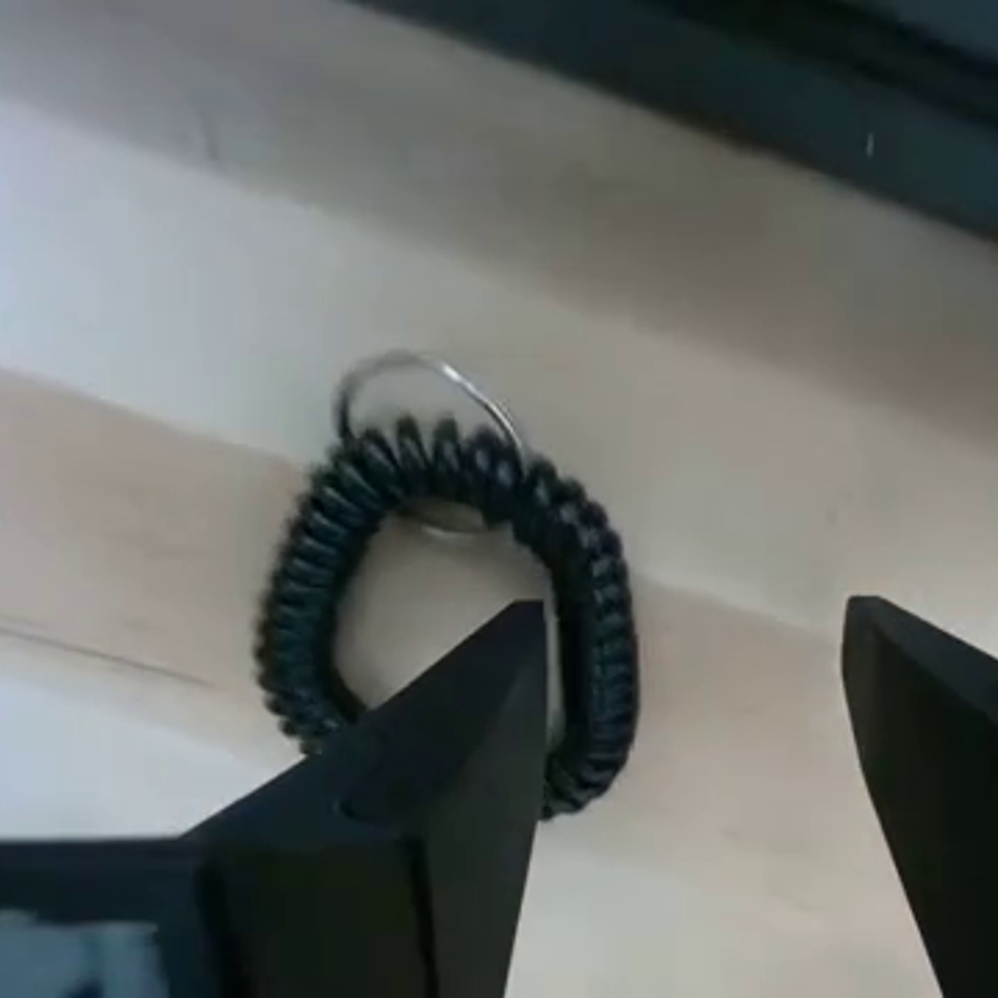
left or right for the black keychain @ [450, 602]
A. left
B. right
A
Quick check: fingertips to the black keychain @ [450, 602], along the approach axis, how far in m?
0.013 m.
